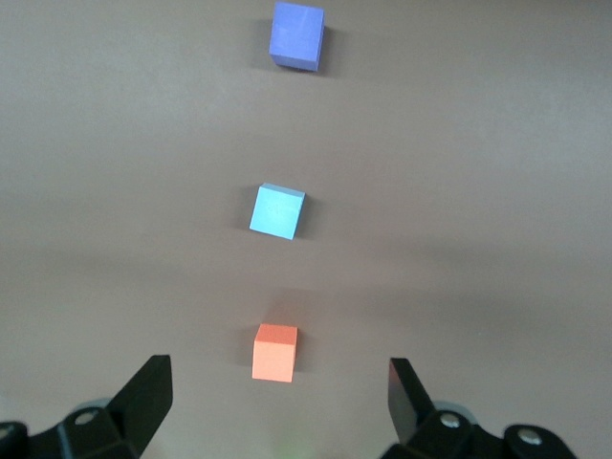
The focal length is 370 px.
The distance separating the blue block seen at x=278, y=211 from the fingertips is 35 cm.
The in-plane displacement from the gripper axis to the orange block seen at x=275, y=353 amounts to 3 cm to the left and 16 cm down.
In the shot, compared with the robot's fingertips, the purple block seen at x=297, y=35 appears higher.
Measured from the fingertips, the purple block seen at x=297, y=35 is 42 cm away.
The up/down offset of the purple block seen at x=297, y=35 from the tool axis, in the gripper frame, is 26 cm up.
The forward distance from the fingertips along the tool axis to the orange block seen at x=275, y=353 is 37 cm.
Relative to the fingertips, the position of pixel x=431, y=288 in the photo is higher.
